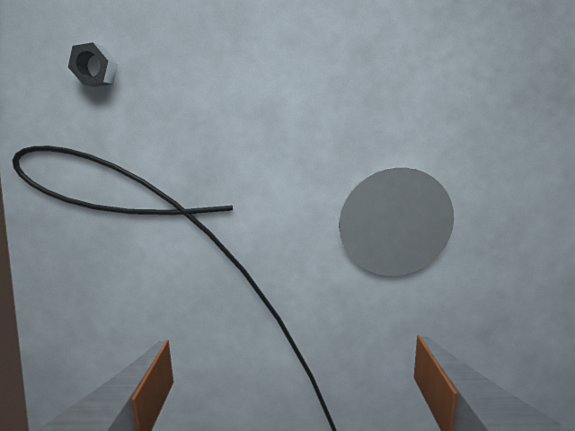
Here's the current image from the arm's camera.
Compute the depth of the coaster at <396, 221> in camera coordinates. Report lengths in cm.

Around 26.8 centimetres.

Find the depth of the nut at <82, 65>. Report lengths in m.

Depth: 0.240 metres.

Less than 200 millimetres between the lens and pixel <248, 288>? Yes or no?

No

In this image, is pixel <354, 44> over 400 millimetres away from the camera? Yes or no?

No

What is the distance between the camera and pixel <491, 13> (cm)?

I'd estimate 23.2 centimetres.

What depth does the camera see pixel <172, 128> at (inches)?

Around 10.1 inches.

